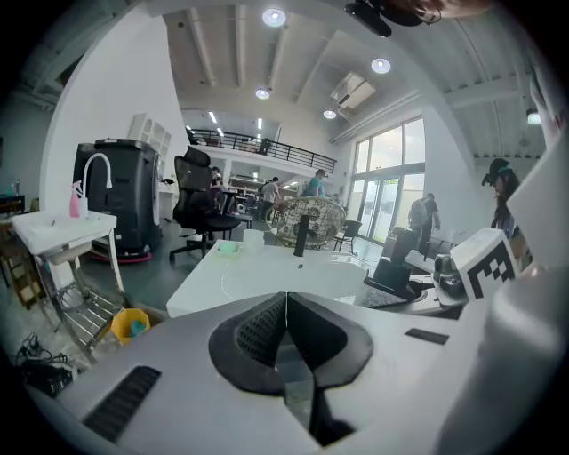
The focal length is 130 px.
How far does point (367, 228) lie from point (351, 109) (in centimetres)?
478.2

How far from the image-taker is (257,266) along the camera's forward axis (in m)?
0.41

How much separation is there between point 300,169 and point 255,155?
6.738 feet

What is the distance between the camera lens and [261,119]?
15.205ft

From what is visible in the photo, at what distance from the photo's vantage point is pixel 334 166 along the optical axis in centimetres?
611.2

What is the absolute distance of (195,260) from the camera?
117.2cm

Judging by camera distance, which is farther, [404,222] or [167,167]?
[404,222]

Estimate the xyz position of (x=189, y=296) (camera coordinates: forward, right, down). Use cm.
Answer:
(21.1, -18.4, 13.2)

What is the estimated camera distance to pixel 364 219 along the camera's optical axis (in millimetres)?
4716

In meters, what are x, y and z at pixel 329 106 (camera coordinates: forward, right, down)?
(4.249, 1.809, -5.022)

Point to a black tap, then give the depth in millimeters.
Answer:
[301,235], 557 millimeters

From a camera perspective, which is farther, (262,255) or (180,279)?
(180,279)

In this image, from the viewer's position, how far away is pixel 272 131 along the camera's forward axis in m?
5.05

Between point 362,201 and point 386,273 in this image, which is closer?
point 386,273

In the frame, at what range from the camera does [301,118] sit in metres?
4.84

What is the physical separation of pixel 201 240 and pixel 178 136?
310.0 centimetres

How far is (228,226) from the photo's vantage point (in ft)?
3.80

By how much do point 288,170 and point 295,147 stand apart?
112.8 cm

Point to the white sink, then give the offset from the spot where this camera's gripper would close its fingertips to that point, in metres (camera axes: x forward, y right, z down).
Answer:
[259, 267], offset (0.292, -0.089, 0.070)
